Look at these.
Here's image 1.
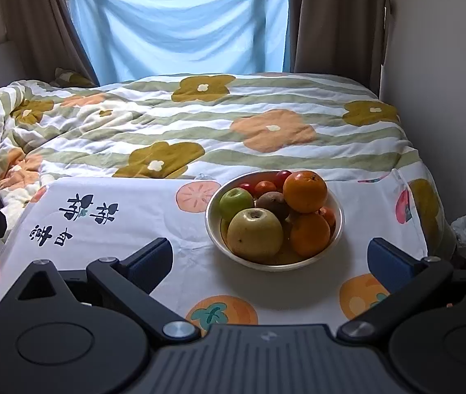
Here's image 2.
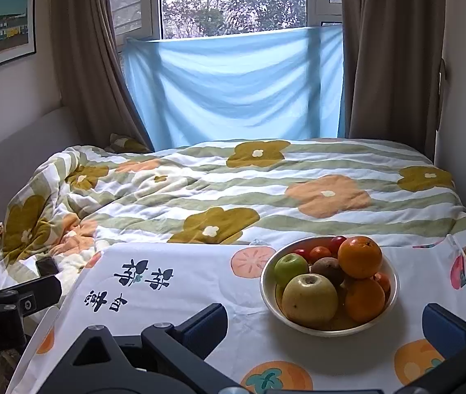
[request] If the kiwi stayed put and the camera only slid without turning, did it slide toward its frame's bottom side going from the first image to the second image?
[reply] no
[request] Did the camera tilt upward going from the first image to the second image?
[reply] yes
